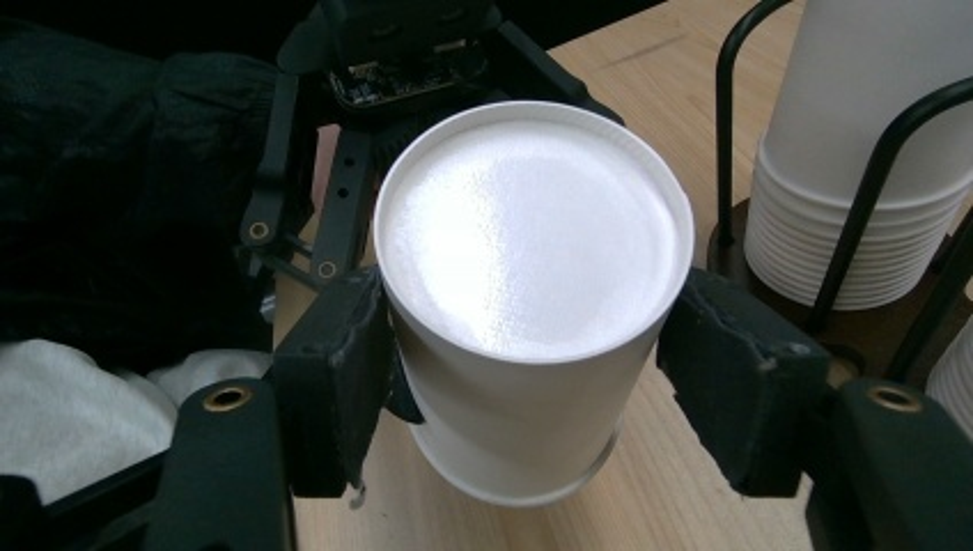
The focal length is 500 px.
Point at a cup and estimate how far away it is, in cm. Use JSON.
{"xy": [535, 214], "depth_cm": 9.1}
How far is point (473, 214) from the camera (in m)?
0.091
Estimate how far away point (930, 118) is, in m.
0.142
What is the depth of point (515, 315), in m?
0.082
